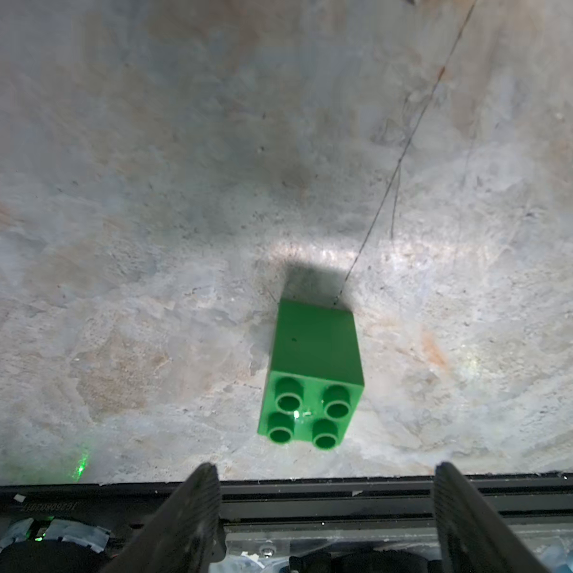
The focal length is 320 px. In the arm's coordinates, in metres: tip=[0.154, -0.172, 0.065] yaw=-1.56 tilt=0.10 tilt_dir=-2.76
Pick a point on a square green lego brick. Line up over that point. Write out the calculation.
Square green lego brick: at (313, 388)
Spot straight below the gripper: (323, 416)
Offset right in the picture ≈ -0.004 m
Offset up in the picture ≈ 0.010 m
Picture right, in the arm's axes = (cos(yaw), sin(yaw)) = (cos(-1.56), sin(-1.56)) = (0.011, -1.000)
Picture up, in the arm's axes = (-sin(yaw), cos(yaw)) = (1.000, 0.011)
Move = offset right × picture right + offset up × picture up = -0.004 × (0.011, -1.000) + 0.010 × (1.000, 0.011) = (0.010, 0.004) m
Target = tip + move = (0.154, -0.172) + (0.010, 0.004) = (0.164, -0.168) m
Length of the move = √(0.010² + 0.004²) = 0.011 m
Already lined up (within 0.02 m)? 0.011 < 0.02, so yes
